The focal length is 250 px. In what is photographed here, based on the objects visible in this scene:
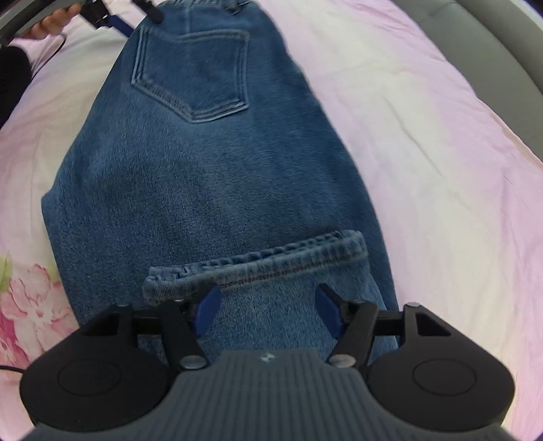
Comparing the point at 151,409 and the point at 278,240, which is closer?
the point at 151,409

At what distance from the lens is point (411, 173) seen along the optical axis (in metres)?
0.25

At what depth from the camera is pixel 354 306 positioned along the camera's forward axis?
92 mm

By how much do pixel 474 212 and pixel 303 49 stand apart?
1.118 feet

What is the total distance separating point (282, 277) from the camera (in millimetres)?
150

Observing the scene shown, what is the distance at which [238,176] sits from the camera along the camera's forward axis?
173 millimetres

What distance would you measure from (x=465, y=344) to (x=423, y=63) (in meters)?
0.59

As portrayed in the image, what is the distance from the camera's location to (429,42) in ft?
1.50

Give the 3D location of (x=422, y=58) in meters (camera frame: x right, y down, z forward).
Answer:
(0.354, -0.393, 0.401)

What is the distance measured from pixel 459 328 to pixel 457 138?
314mm

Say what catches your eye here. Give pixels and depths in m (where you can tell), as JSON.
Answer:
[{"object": "back pocket", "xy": [191, 73]}, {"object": "hem", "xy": [257, 266], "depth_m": 0.150}]

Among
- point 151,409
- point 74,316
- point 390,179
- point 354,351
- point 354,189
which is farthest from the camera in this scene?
point 390,179

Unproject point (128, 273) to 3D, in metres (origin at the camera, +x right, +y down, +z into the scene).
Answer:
(-0.090, 0.029, 0.142)

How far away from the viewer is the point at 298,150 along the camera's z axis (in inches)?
8.30

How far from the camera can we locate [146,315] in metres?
0.08

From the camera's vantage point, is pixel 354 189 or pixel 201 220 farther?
pixel 354 189

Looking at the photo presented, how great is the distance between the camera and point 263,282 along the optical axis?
14.9 centimetres

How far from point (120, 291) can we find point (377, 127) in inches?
12.09
